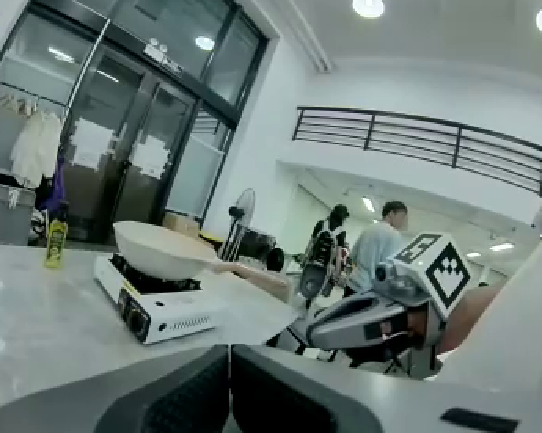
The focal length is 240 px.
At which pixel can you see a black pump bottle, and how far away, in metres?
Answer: I can't find the black pump bottle in this picture.
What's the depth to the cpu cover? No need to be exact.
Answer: I can't see the cpu cover here.
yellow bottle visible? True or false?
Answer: True
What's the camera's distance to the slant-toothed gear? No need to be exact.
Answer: This photo doesn't show any slant-toothed gear.
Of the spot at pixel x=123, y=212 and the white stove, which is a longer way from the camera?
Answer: The spot at pixel x=123, y=212
